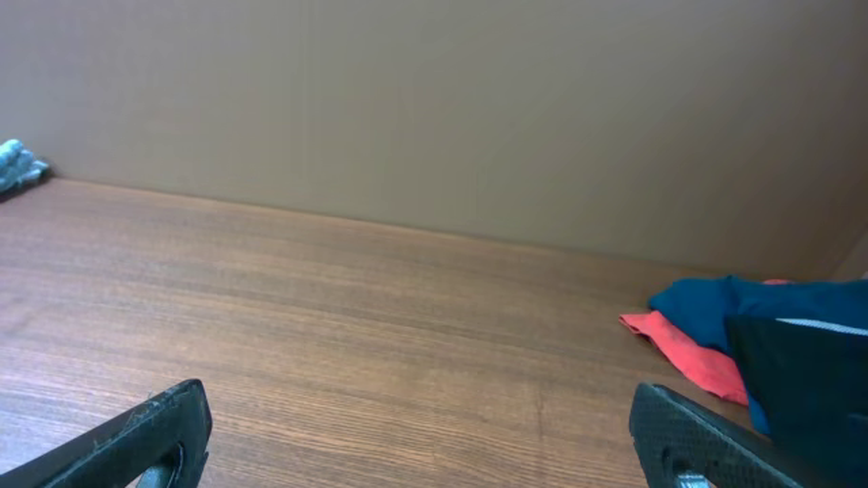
1. How far is the black garment at pixel (803, 363) from the end effector fingertips?
41.1 centimeters
2. Is the red garment at pixel (707, 366) within a radius of 90 centimeters around the gripper fingertips? Return a boolean.
true
